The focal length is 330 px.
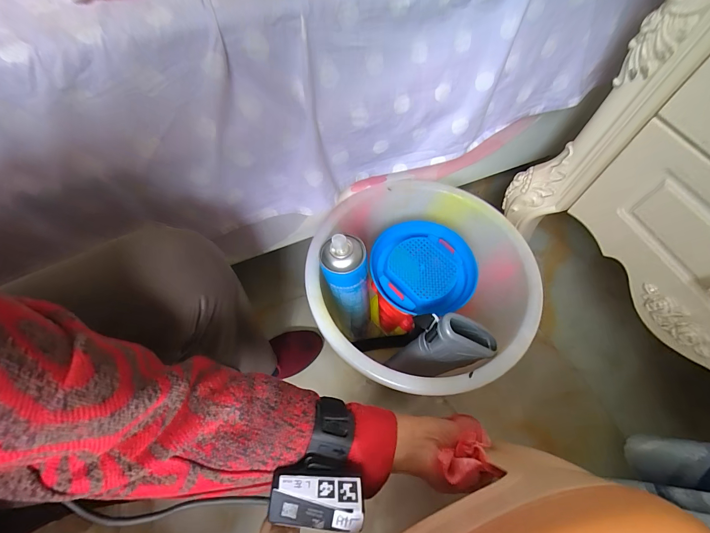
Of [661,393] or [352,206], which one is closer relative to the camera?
[352,206]

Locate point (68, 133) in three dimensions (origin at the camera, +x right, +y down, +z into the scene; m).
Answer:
(-0.254, -0.118, 0.292)

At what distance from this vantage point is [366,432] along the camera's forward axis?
0.29 meters

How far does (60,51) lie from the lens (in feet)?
0.86

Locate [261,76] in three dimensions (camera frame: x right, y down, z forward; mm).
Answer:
(-92, -186, 324)

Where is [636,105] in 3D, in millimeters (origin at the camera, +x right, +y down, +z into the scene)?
(327, -188, 384)

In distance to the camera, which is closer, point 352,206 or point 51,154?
point 51,154

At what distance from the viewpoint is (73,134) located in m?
0.29

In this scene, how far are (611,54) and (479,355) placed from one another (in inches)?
17.65

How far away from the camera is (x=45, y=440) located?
163 mm

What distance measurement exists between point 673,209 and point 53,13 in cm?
65.6

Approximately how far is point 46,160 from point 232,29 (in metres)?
0.20

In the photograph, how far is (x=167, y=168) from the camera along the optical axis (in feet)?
1.12

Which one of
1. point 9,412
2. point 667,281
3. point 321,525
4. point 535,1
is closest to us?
point 9,412

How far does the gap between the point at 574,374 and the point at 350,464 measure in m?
0.57

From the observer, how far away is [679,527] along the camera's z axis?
0.574 feet

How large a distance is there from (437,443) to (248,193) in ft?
1.15

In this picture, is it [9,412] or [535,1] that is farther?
[535,1]

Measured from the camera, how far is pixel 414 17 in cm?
33.8

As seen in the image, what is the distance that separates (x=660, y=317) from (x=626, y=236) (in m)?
0.12

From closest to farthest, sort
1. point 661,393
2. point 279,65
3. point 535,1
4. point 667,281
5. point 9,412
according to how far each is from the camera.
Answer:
1. point 9,412
2. point 279,65
3. point 535,1
4. point 667,281
5. point 661,393

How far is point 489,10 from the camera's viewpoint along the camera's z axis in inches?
14.08

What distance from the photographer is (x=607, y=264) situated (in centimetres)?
70.1
